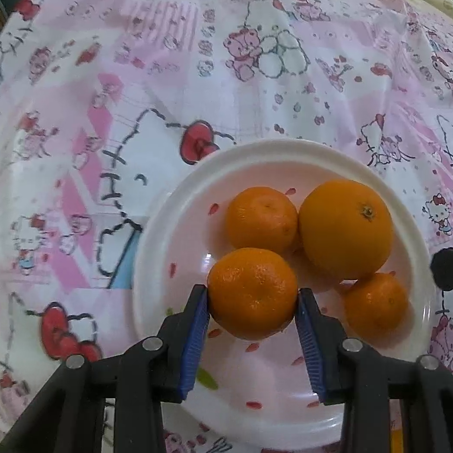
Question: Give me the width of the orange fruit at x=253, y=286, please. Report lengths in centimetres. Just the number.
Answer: 3.9

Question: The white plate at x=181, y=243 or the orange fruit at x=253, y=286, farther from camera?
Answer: white plate

